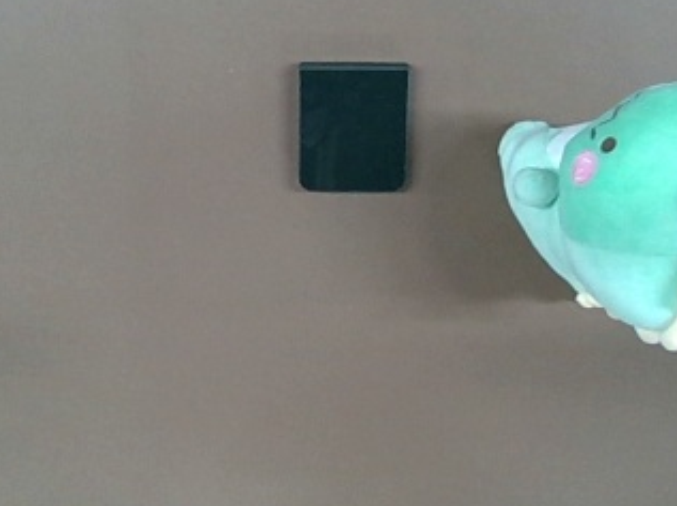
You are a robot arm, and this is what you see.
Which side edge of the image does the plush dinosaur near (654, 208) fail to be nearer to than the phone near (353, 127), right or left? left
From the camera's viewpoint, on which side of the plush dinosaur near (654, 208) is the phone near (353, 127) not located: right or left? right
